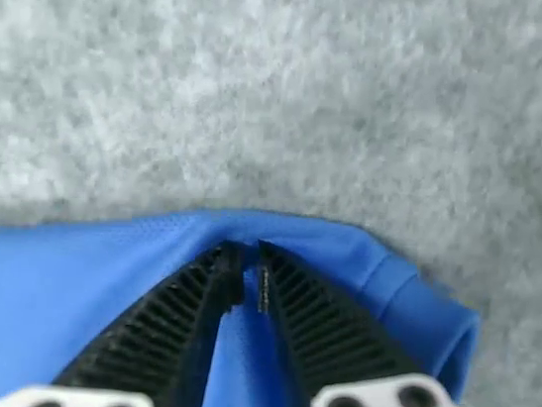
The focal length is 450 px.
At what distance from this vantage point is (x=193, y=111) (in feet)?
0.416

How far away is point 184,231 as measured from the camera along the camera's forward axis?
0.434 ft

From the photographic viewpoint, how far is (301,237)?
0.436 ft

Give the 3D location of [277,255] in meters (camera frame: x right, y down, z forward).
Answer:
(0.002, 0.014, 0.124)

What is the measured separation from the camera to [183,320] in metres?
0.101

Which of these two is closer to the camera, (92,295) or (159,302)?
(159,302)

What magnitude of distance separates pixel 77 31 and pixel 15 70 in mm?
23

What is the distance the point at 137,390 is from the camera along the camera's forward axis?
83mm

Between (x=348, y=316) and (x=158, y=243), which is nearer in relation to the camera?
(x=348, y=316)

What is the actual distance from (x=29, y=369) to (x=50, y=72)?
9.5cm

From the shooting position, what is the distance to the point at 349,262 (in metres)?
0.132

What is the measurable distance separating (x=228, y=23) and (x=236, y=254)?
0.063m

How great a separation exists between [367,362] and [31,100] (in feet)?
0.373

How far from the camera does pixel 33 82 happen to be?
126mm

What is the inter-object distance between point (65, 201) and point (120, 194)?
0.058 ft

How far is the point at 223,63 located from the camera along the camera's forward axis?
0.395ft

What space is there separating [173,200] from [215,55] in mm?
46

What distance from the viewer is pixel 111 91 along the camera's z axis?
4.96 inches

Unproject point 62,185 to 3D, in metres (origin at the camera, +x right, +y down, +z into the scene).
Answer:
(-0.064, -0.006, 0.139)

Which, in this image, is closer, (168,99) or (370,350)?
(370,350)

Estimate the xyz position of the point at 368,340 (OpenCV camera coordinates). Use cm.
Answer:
(2.0, 2.8, 9.4)
